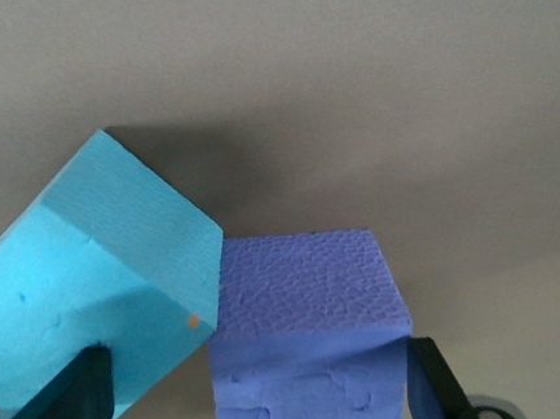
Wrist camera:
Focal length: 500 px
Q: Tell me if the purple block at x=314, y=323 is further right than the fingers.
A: yes
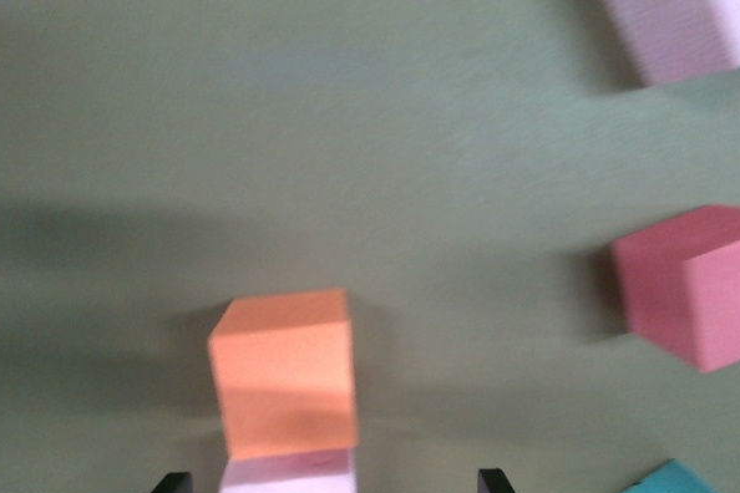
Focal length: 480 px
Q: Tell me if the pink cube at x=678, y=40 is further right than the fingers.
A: yes
